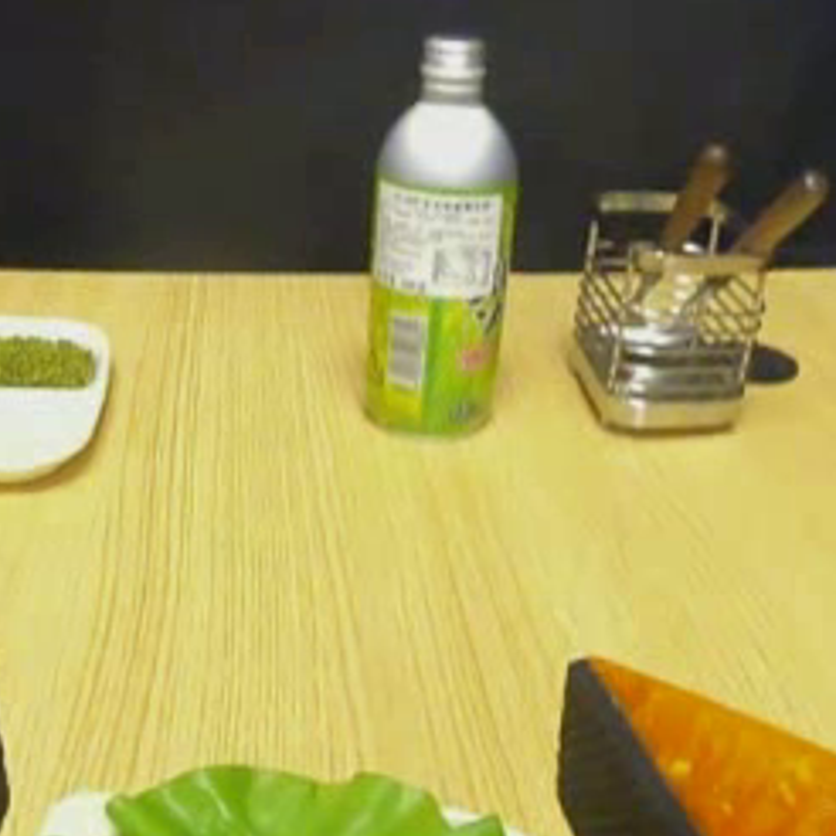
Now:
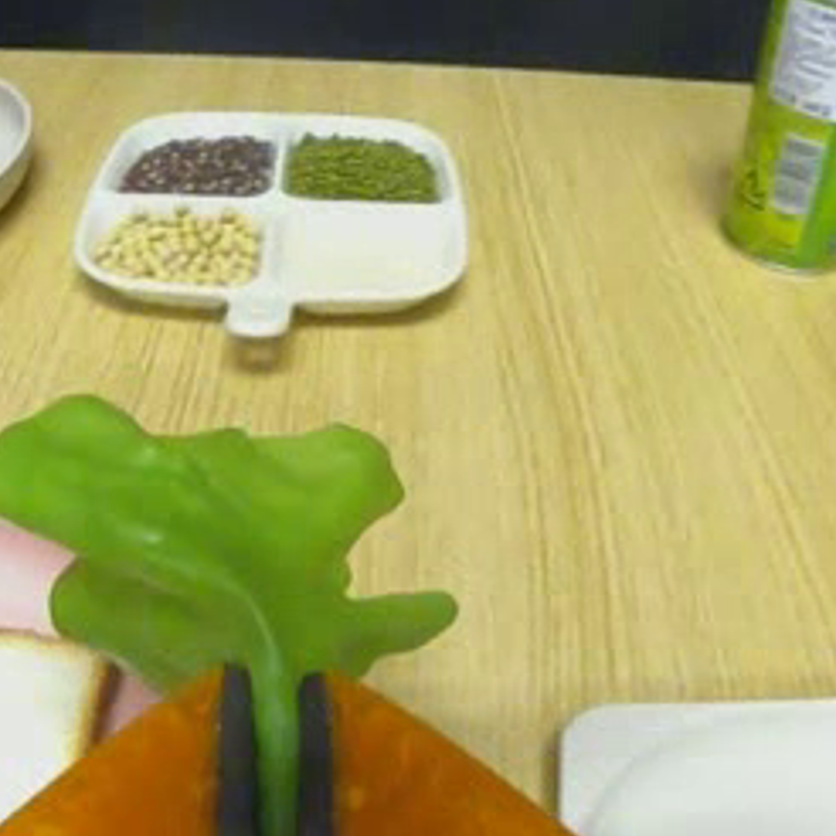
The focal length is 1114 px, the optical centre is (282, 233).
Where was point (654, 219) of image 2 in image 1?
[297, 398]
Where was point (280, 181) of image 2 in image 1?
out of view
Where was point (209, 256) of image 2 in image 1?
out of view
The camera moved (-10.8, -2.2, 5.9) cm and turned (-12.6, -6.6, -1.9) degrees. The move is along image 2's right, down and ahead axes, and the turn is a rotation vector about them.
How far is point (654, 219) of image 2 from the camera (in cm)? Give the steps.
Match in image 1: (297, 398)
Lens distortion: too large to triangulate
Depth by eye ≈ 53.5 cm
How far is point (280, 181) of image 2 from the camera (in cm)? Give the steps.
Match in image 1: out of view, so can't triangulate
Depth by eye ≈ 51.9 cm
